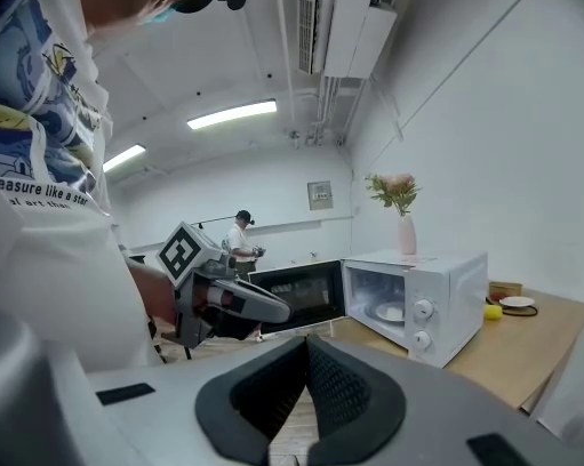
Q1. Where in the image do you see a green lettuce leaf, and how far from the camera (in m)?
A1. I can't answer that: there isn't a green lettuce leaf in the photo.

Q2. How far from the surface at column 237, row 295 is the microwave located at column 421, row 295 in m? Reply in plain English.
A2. Straight-line distance, the microwave located at column 421, row 295 to the surface at column 237, row 295: 0.34 m.

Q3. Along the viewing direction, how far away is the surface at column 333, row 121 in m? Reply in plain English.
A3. The surface at column 333, row 121 appears at a camera distance of 2.87 m.

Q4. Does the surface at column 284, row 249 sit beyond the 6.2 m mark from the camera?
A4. no

